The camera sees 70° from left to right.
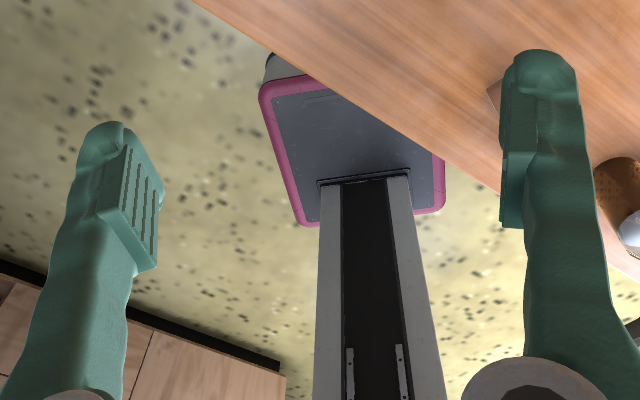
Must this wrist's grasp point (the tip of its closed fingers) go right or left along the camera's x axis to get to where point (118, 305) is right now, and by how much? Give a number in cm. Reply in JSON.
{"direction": "left", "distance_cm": 4.3}

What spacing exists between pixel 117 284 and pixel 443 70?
335 mm

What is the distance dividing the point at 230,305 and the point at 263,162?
733mm

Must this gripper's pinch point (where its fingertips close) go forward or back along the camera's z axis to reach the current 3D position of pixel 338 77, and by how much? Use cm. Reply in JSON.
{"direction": "forward", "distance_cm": 25.0}

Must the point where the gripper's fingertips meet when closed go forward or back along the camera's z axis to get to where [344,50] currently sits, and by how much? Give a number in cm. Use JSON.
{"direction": "forward", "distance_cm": 23.5}

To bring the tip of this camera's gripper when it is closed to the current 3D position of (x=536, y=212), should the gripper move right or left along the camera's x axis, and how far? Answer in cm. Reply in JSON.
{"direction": "right", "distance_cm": 4.1}

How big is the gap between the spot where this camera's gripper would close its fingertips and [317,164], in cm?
94.0

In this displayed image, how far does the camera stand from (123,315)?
101 mm

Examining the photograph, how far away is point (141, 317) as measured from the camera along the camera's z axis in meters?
1.858

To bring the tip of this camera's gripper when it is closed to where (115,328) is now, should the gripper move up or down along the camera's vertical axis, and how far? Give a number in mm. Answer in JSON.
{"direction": "down", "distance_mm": 47}

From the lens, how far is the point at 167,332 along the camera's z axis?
6.169ft

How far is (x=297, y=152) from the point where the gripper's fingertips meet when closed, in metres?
0.923

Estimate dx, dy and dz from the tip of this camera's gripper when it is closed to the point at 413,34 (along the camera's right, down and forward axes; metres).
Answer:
(0.074, -0.109, 0.225)

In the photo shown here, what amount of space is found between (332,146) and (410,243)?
0.288 meters

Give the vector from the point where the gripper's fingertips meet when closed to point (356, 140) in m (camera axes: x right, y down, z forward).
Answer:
(0.082, -0.112, 0.891)

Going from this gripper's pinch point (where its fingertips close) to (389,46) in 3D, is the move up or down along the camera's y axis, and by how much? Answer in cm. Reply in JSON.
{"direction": "up", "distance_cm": 10.2}

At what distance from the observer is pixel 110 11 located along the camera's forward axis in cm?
109.6

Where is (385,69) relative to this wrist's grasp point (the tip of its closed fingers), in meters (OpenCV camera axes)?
(0.055, -0.087, 0.244)

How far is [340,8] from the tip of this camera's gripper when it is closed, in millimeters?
248

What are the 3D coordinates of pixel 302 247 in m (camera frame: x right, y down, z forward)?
(-0.061, 0.166, 1.606)
